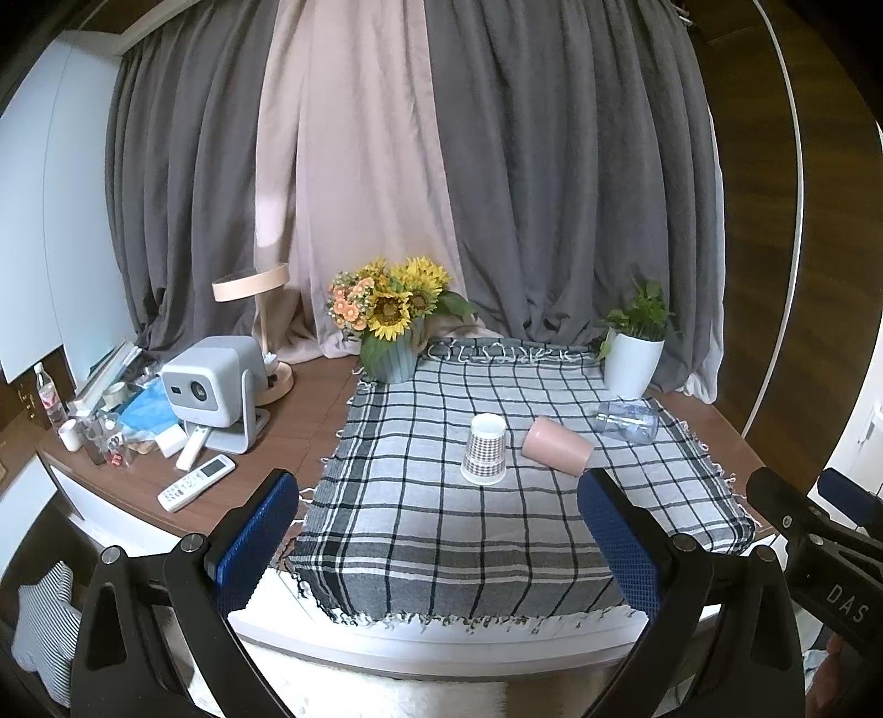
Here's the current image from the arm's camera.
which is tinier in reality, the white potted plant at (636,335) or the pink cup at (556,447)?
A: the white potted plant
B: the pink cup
B: the pink cup
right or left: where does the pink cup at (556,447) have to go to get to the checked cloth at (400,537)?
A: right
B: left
B: left
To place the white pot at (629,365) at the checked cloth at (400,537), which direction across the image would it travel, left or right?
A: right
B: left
B: left
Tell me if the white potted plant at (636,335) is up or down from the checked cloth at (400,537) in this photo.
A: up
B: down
A: up
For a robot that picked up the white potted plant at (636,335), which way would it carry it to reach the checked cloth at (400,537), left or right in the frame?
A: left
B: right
A: left
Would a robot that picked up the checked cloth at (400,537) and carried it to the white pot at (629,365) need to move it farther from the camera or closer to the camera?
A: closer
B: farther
B: farther
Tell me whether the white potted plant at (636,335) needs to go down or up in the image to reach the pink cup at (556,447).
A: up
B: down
B: down
